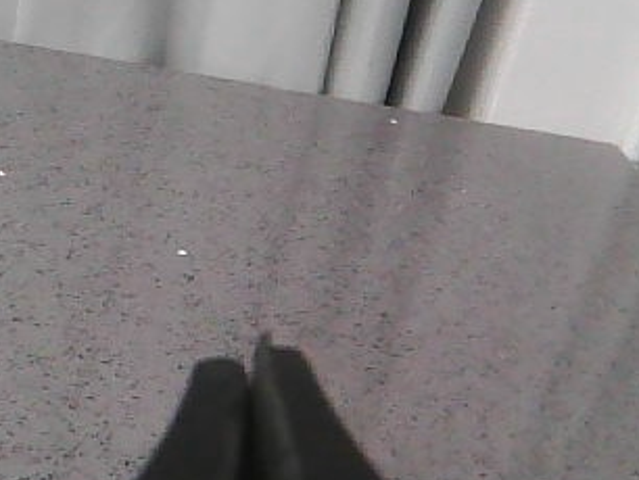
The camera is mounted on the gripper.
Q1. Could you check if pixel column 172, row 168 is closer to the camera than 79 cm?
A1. Yep.

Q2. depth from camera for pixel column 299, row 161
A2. It's roughly 67.0 cm from the lens.

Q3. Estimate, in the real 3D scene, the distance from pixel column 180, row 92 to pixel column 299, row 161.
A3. Around 11.1 cm, point to point.

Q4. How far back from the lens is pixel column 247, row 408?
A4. 10.0 cm from the camera.

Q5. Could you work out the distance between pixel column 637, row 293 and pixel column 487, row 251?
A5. Close to 9.1 cm.

